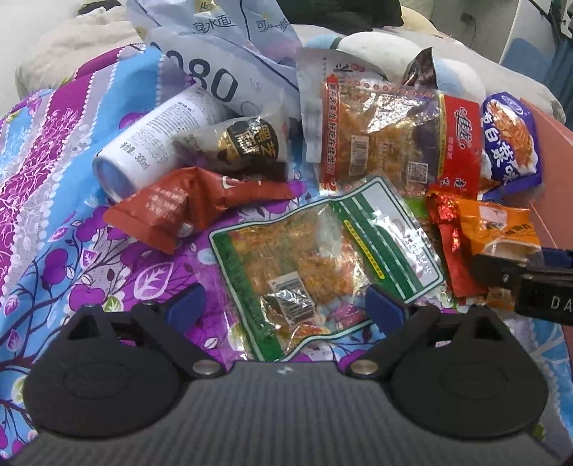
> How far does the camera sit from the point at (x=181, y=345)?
It's roughly 6.7 cm from the lens.
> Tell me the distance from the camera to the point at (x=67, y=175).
That's 17.4 cm.
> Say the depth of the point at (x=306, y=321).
Around 13.7 cm.
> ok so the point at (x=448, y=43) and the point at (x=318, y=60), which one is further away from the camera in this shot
The point at (x=448, y=43).
